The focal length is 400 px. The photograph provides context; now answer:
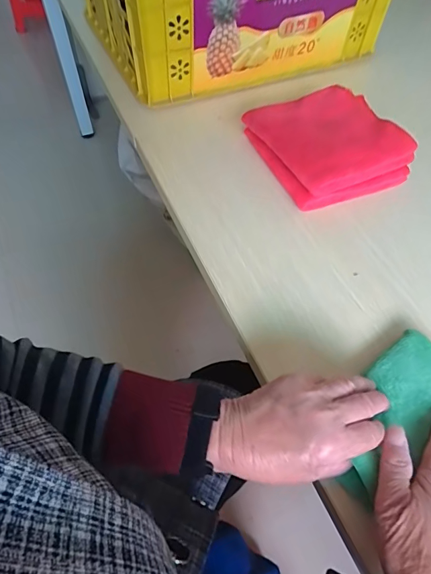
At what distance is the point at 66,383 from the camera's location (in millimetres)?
296

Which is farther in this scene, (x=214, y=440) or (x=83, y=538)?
(x=214, y=440)

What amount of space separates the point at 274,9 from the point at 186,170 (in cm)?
28.9

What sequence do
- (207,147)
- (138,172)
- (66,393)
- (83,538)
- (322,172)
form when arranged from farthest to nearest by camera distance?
(138,172) > (207,147) > (322,172) > (66,393) > (83,538)

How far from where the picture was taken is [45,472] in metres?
0.17

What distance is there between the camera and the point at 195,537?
329 mm

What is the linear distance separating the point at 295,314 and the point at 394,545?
0.23 meters

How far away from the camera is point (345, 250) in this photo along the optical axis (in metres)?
0.49

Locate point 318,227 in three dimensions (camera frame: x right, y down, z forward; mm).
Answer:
(131, -76, 512)

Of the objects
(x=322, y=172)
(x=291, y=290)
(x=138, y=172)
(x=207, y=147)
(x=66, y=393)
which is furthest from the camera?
(x=138, y=172)

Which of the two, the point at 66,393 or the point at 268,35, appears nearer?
the point at 66,393

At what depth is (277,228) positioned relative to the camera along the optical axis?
52.9 centimetres

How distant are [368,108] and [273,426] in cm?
48.7

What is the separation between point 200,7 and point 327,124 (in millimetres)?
269

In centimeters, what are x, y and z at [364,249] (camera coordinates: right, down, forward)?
(18.3, -4.6, 49.4)

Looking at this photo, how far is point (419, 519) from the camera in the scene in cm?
26.5

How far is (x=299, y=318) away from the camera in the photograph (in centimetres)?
43.3

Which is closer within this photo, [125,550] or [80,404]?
[125,550]

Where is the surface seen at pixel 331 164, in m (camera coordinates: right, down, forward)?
(0.145, -0.153, 0.503)

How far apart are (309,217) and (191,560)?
39.3cm

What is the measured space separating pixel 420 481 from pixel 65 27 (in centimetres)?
264.2

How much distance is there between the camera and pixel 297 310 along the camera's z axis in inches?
17.25

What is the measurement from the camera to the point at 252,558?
0.55 meters
